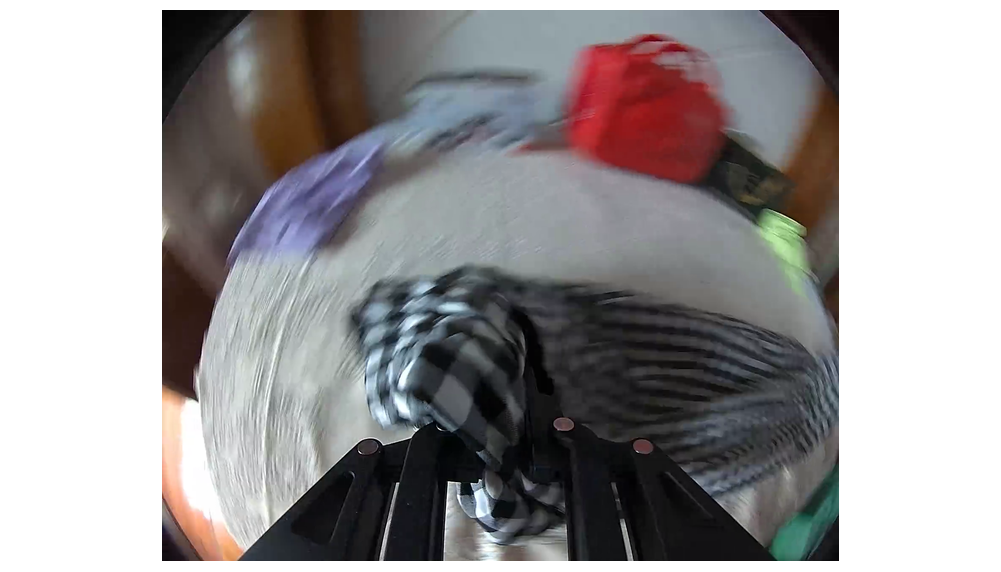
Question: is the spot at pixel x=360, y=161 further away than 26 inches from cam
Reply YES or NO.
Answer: NO.

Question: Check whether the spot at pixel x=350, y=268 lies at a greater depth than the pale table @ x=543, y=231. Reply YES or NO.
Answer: NO.

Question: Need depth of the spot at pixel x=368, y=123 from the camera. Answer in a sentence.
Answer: Its depth is about 23.1 inches.

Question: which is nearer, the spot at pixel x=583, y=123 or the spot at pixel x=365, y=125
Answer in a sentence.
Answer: The nearer one is the spot at pixel x=583, y=123.

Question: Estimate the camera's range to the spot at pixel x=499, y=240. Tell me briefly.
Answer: Around 13.3 inches.

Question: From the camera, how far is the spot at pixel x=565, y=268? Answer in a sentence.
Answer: It's about 12.7 inches away.

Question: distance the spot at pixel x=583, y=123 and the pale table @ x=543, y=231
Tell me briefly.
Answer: About 9.0 inches apart.

